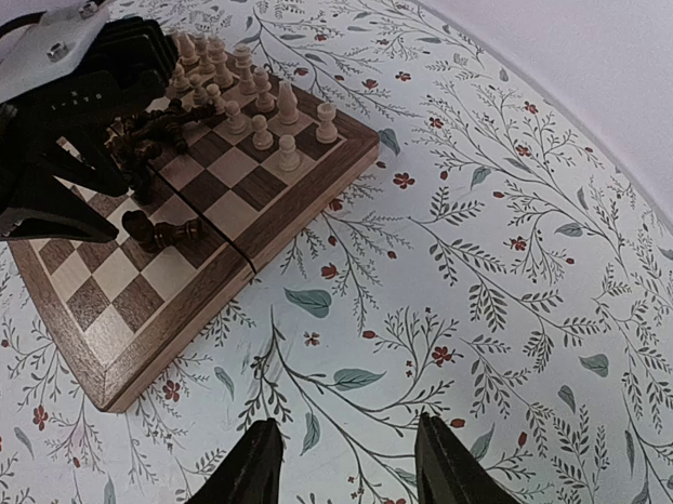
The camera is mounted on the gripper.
### By what amount is the surface at 210,248 deeper than the surface at 382,492? Use m.
0.042 m

### what's the real distance the surface at 475,241 to the surface at 478,323
Use m.
0.066 m

### Based on this photo, what's the distance between the surface at 382,492 and the surface at 632,281? Use m.
0.275 m

### How far back from the lens is the surface at 478,323? Use m.
0.243 m

